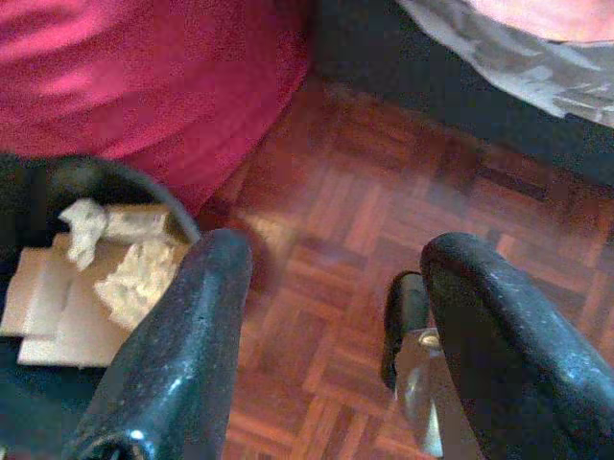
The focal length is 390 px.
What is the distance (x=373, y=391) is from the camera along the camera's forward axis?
641mm

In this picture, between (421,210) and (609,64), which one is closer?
(609,64)

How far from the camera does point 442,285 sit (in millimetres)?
92

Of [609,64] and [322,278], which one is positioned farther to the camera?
[322,278]

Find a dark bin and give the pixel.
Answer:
(86, 172)

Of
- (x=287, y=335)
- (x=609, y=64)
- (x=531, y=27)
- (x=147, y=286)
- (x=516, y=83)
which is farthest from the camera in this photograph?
(x=287, y=335)

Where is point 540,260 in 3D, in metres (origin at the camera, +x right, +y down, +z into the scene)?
(0.400, 0.054, 0.652)

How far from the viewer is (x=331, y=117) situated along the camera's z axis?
0.66 metres

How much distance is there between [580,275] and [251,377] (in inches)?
22.97

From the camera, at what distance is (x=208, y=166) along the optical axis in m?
0.55

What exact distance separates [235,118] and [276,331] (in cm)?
34.6

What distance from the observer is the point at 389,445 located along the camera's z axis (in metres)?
0.64

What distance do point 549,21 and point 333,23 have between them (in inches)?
9.91

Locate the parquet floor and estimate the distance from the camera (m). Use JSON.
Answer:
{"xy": [383, 193], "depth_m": 0.656}

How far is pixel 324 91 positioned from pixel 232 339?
2.115 ft

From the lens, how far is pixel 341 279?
2.138 feet

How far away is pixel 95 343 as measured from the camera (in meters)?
0.48

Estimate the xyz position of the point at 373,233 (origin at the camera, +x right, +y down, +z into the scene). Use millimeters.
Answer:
(114, 8, 652)

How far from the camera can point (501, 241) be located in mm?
652
